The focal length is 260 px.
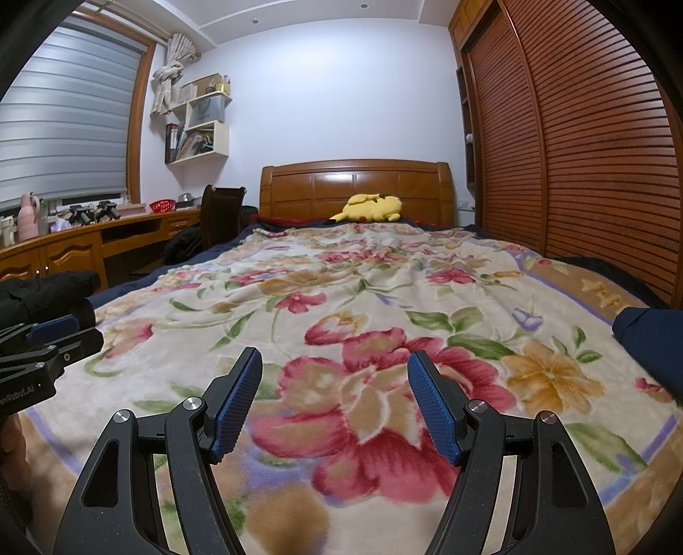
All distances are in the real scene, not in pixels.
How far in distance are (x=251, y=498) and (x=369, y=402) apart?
0.481ft

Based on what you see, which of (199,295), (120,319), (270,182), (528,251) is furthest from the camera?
(270,182)

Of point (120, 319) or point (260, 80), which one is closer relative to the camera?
point (120, 319)

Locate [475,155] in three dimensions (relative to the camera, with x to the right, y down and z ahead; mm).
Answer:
(905, -817, 1361)

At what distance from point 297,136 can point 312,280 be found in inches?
68.02

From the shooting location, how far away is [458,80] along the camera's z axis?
1.54m

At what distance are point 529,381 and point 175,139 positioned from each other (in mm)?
2612

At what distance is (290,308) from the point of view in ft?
1.63

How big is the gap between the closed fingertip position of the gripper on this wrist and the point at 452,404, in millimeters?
68

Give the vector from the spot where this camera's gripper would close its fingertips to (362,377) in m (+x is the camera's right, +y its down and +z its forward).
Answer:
(0.031, 0.073, 0.159)

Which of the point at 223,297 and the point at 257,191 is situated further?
the point at 257,191

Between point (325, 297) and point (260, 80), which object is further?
point (260, 80)

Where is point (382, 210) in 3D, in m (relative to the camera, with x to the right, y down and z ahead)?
(0.310, -0.470, 1.640)

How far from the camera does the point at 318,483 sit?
0.481 feet

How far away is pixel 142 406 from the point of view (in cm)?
21.1

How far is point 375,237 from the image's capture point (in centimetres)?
136.2

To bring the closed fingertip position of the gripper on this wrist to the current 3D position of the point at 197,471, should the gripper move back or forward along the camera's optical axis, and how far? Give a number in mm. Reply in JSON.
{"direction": "back", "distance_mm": 84}

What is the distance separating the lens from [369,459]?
168 millimetres

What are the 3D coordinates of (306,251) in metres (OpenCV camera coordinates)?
(-0.118, -0.134, 1.117)

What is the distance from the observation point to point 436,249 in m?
1.01

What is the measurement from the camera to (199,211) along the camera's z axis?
6.006 ft

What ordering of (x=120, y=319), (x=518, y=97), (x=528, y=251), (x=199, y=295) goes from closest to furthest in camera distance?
(x=120, y=319), (x=199, y=295), (x=528, y=251), (x=518, y=97)

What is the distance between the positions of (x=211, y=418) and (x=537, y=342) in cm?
41.4

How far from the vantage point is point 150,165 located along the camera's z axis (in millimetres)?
1631

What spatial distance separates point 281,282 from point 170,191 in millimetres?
2076

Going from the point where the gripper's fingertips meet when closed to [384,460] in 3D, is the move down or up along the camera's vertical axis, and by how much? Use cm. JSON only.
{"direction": "down", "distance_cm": 9.9}

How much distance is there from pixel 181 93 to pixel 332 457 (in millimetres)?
2838
